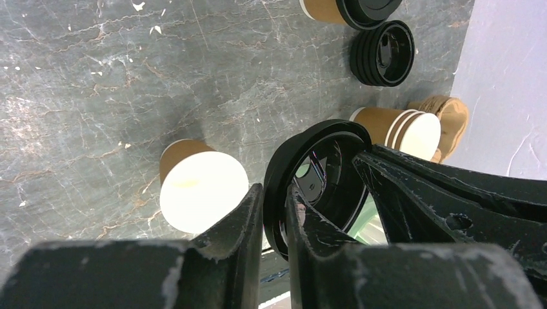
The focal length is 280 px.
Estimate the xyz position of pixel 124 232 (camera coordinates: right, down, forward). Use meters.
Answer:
(-0.187, 0.095, 0.338)

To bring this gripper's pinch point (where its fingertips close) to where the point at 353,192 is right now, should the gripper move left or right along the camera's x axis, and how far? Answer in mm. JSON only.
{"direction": "right", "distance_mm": 52}

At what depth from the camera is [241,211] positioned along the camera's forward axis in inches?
4.05

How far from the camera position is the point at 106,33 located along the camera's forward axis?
0.26 m

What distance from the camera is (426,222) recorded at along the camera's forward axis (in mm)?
124

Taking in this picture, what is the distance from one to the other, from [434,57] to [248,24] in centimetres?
39.2

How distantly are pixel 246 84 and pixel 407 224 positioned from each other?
269 mm

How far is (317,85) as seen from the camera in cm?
41.1

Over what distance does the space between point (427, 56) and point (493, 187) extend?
49.0cm

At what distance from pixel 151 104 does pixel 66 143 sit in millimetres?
90

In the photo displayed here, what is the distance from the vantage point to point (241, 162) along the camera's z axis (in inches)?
15.33

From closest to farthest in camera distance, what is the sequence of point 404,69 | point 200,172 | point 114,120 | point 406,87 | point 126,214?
point 200,172 < point 114,120 < point 126,214 < point 404,69 < point 406,87

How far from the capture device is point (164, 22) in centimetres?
28.6

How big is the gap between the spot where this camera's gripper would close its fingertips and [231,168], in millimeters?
136

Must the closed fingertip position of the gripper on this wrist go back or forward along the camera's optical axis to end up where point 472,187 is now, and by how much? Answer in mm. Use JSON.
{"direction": "back", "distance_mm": 29}

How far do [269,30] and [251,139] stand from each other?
0.14 metres

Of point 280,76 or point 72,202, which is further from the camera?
point 280,76

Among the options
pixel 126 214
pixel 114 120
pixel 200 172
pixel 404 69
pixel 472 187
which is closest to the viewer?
pixel 472 187

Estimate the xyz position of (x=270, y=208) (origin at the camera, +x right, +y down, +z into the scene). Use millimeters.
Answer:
(-4, 26, 137)

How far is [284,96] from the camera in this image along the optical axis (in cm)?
38.9

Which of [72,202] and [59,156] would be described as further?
[72,202]

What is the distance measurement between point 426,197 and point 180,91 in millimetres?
277

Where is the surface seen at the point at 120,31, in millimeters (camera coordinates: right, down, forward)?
(-153, -121, 269)

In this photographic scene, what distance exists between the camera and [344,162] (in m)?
0.18

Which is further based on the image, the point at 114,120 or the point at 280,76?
the point at 280,76

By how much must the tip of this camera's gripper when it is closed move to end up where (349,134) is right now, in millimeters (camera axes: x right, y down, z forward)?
(42, -30, 9)

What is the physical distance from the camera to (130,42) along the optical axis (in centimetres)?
27.6
